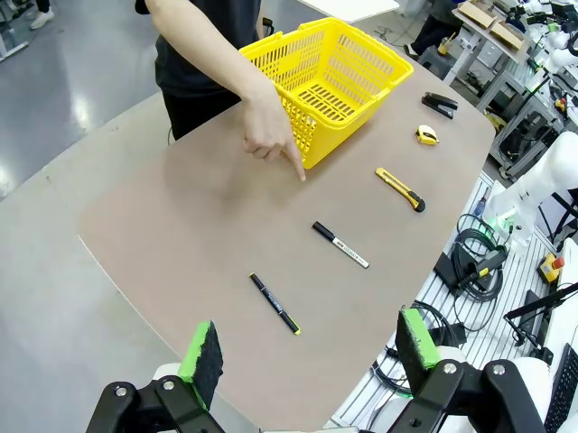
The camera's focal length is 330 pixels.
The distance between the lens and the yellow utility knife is 71.5 cm.
